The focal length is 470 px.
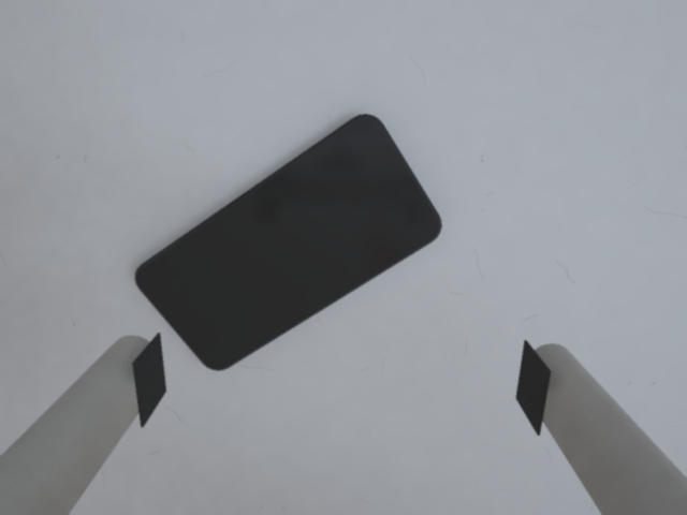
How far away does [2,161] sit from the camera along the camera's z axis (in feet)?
0.79

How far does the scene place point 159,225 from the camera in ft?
0.83

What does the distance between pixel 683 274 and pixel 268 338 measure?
9.26 inches

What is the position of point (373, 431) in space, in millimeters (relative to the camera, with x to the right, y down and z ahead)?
(18, 109, 291)

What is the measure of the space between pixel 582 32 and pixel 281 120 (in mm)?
152

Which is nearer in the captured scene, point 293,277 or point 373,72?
point 373,72

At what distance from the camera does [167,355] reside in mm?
275

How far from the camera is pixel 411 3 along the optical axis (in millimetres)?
220

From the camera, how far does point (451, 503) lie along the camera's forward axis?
12.14 inches

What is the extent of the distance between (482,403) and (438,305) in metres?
0.07

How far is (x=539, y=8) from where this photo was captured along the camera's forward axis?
221 millimetres

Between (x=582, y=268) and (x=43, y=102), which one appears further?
(x=582, y=268)

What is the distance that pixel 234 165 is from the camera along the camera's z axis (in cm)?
24.2

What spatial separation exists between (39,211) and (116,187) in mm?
45

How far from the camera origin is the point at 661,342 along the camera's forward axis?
0.27 m

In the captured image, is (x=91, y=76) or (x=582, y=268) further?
(x=582, y=268)

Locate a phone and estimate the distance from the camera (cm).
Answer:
[291, 245], 24.7 cm

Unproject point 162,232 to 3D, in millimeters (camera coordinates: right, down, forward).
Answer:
(-98, -14, 253)
